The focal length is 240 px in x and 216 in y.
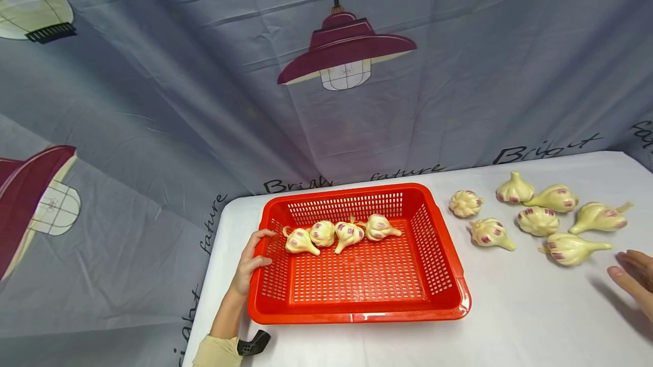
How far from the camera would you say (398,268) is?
493 mm

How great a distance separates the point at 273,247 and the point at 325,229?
0.383 ft

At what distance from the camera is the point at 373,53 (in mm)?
347

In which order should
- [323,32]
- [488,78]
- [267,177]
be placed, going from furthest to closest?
[267,177] → [488,78] → [323,32]

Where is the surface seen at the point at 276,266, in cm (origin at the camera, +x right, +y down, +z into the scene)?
(-8.6, 18.7, 48.9)

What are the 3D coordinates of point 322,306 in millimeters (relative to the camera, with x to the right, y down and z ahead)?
(6, 224, 394)

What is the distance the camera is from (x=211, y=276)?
1.885 feet

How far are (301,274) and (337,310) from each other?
0.153 meters

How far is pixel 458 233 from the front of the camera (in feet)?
1.699

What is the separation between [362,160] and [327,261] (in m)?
0.267

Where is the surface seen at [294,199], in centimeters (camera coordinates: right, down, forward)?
(-5.5, 3.9, 54.3)

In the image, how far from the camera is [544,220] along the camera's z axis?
1.491 feet

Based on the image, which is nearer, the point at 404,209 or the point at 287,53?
the point at 287,53

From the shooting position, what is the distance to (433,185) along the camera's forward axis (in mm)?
604

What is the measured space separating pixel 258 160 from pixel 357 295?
1.256 ft

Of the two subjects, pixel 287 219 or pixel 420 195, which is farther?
pixel 287 219

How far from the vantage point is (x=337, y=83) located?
0.381 meters

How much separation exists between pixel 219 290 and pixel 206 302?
37 mm

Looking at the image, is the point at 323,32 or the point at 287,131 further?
the point at 287,131

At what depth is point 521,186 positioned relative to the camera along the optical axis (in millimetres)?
500

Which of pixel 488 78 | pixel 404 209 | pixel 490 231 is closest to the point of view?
pixel 488 78

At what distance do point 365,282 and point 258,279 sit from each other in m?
0.212

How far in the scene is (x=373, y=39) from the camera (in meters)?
0.332
